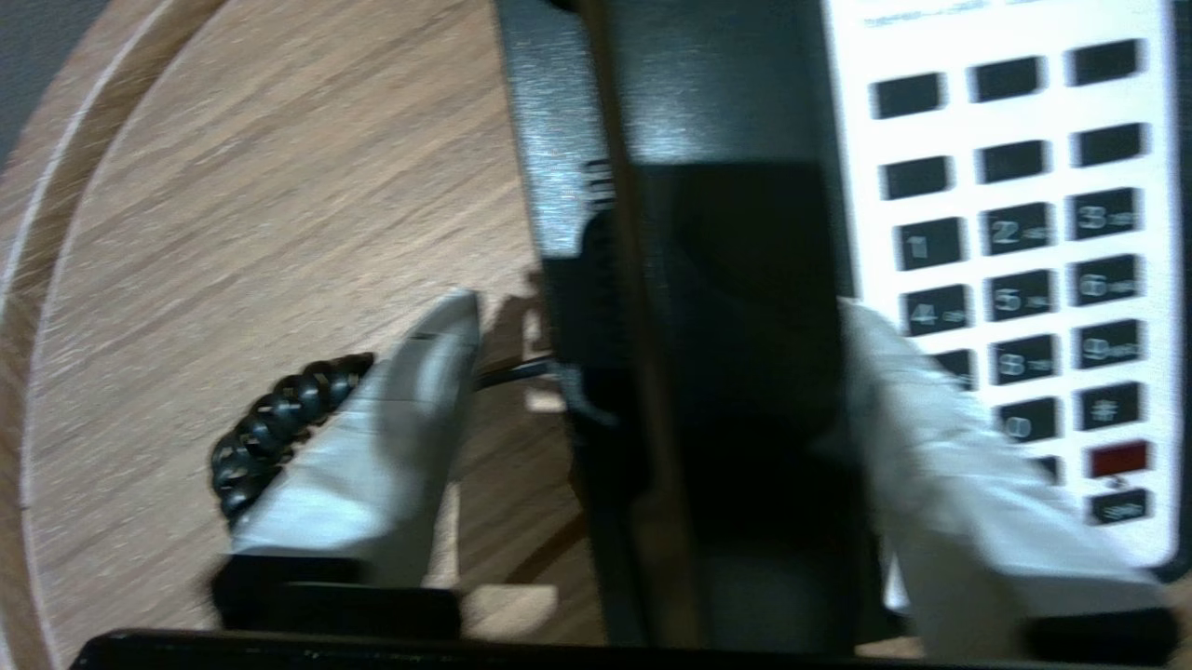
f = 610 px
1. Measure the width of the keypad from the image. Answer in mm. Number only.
10
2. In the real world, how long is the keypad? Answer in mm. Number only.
15
